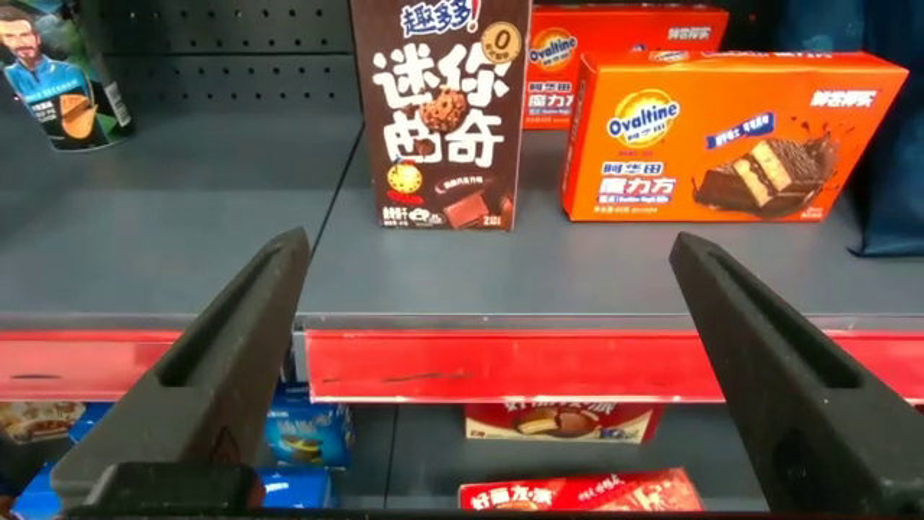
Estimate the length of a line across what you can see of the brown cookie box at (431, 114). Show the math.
True size ≈ 8.6 cm
Opposite edges: (364, 114), (520, 114)
Size in the image = 520 − 364 = 156 px
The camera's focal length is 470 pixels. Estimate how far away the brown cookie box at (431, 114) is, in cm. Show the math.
Distance from the camera = focal length × true size ÷ size in the image = 470 × 8.6 ÷ 156 = 25.9 cm
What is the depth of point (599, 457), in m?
0.617
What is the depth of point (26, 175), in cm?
37.4
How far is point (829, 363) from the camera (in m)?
0.080
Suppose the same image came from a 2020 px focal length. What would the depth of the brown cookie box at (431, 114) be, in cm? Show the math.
Distance from the camera = focal length × true size ÷ size in the image = 2020 × 8.6 ÷ 156 = 111.4 cm
